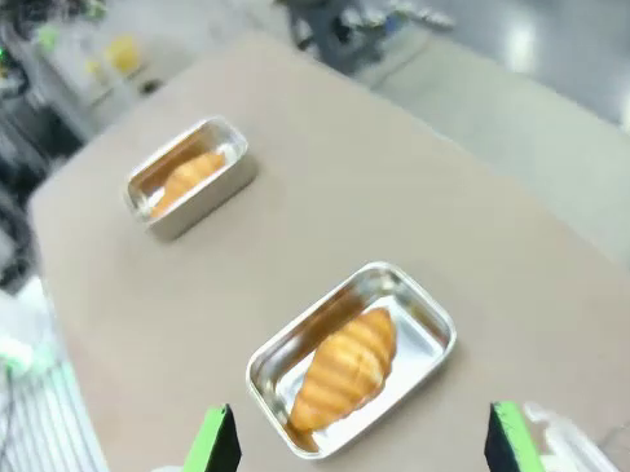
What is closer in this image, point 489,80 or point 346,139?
point 346,139

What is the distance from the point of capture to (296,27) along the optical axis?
2.134 meters

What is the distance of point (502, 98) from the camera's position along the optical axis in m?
1.847

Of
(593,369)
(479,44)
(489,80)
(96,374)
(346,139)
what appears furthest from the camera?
(479,44)

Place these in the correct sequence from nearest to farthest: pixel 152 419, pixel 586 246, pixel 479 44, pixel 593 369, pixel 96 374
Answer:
pixel 593 369 → pixel 586 246 → pixel 152 419 → pixel 96 374 → pixel 479 44

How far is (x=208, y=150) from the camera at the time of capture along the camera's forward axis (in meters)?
0.715

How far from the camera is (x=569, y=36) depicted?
1910 mm

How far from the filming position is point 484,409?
39.8 cm

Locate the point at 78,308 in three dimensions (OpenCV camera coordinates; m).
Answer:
(-0.358, 0.104, 0.640)

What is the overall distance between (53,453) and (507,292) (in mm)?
759

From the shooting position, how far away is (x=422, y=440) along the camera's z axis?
1.312ft

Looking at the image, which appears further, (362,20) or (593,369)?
(362,20)

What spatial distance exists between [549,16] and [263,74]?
1851 millimetres

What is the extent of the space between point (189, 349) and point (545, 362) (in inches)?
15.67

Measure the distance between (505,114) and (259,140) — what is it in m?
1.436

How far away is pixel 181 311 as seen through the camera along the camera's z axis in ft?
1.888

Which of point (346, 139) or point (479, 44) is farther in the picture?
point (479, 44)

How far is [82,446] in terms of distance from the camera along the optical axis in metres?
0.657

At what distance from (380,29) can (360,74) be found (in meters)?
0.355

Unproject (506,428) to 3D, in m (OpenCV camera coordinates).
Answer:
(0.054, 0.053, 0.116)

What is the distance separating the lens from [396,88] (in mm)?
2048

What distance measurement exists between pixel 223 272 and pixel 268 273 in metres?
0.065

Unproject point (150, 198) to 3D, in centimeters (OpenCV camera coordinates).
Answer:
(-26.3, -6.2, 71.9)
